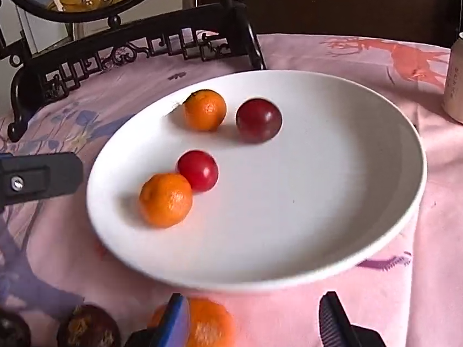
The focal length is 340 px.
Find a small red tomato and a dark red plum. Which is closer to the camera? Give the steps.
Small red tomato: at (198, 170), depth: about 23.5 cm
Dark red plum: at (259, 121), depth: about 26.5 cm
Comparison: 23.5 < 26.5
Answer: small red tomato
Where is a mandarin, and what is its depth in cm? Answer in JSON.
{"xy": [209, 332], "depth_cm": 14.7}
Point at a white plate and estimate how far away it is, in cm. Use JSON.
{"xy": [333, 209], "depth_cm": 22.8}
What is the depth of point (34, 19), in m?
1.00
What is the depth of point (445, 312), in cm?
16.8
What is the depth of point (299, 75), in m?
0.32
